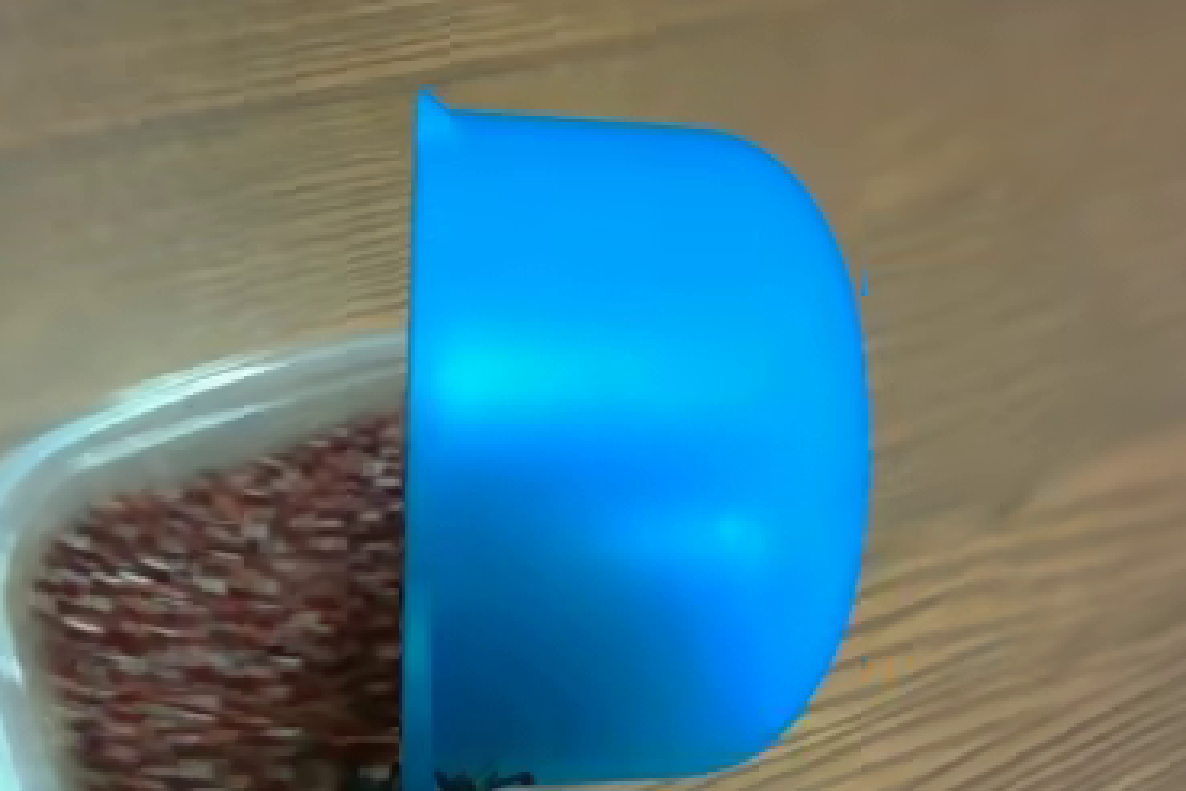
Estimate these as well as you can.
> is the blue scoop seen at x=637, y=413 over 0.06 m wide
no
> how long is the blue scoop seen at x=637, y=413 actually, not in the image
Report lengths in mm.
72 mm
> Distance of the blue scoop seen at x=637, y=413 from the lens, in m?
0.096 m
